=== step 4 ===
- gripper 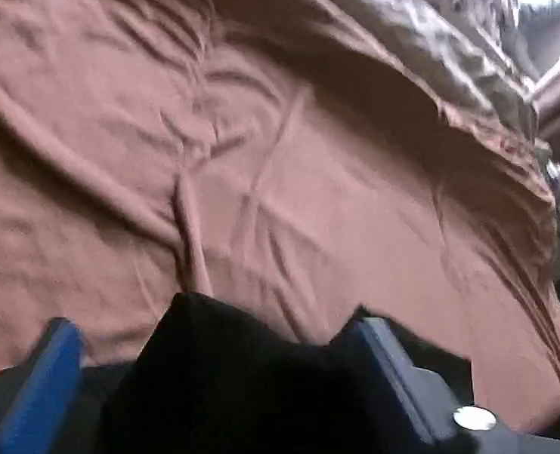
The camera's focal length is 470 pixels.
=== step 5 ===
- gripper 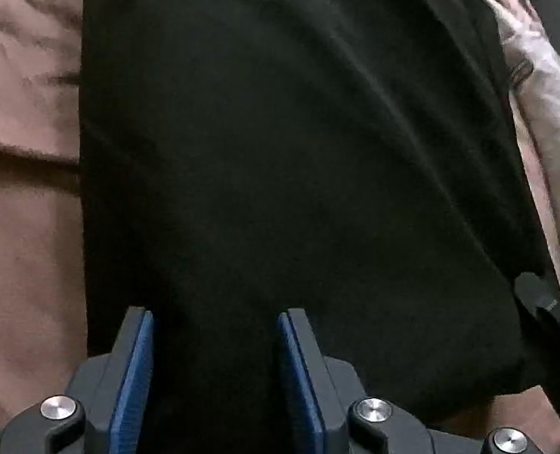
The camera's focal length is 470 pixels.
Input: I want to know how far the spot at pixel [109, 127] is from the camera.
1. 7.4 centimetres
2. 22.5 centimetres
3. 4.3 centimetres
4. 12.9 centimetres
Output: 4
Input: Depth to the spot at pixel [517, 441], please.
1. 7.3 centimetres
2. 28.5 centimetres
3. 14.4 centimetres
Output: 1
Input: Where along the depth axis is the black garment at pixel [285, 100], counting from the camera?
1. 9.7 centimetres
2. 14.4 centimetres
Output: 2
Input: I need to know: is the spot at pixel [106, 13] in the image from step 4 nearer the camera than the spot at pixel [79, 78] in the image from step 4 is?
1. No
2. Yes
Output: 1
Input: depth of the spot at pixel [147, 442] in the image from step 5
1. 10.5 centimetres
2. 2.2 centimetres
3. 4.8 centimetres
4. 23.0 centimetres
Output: 1
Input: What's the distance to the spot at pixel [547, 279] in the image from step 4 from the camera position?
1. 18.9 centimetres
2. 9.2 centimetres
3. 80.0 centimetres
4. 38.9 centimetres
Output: 3
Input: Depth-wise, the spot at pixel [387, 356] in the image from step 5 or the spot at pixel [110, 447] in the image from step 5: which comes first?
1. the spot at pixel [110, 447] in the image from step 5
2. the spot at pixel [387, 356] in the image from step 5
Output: 1
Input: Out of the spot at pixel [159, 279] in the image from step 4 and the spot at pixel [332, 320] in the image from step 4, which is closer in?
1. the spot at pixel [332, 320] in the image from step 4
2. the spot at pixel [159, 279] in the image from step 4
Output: 2
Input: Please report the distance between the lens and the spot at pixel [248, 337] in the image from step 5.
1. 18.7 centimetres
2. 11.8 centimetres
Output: 2
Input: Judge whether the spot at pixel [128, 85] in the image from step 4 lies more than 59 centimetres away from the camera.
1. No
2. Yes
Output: 1
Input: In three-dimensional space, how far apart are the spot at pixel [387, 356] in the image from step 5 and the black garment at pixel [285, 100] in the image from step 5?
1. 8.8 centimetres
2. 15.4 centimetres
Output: 1
